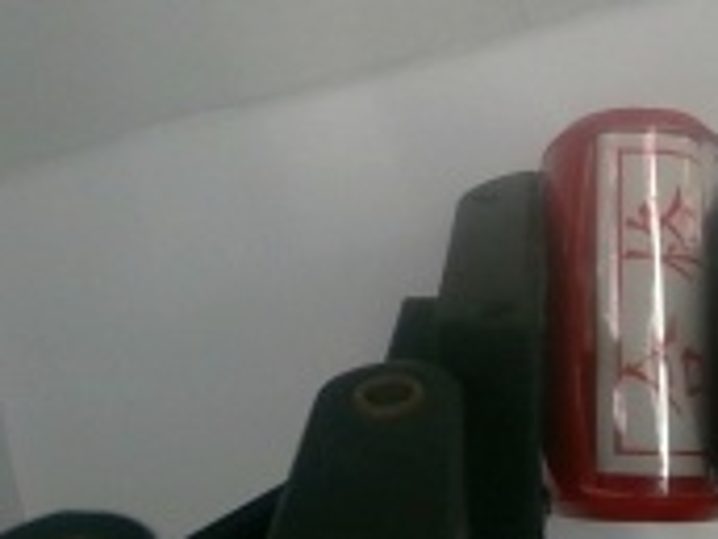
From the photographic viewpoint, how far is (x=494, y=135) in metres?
0.142

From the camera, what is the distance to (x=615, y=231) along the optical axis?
0.088 metres

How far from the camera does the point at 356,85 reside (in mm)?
147

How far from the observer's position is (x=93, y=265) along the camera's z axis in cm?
14.6

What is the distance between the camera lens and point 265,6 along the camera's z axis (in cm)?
15.2

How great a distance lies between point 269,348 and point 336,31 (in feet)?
0.171

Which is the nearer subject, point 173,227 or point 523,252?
point 523,252

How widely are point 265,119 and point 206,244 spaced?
2.1 cm

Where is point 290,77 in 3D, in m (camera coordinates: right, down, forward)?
(-0.010, -0.031, 0.149)

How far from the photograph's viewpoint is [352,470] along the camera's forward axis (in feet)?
0.209

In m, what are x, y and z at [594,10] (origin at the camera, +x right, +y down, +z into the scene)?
(0.039, -0.043, 0.145)

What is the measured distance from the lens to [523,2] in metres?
0.147

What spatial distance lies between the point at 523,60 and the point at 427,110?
18 mm

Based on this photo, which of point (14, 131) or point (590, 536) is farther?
point (14, 131)

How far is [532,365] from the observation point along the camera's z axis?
7.4 cm

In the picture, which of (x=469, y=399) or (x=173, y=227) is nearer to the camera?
(x=469, y=399)

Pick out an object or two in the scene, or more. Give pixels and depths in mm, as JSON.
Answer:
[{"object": "small red stamp", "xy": [636, 315], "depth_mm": 85}]
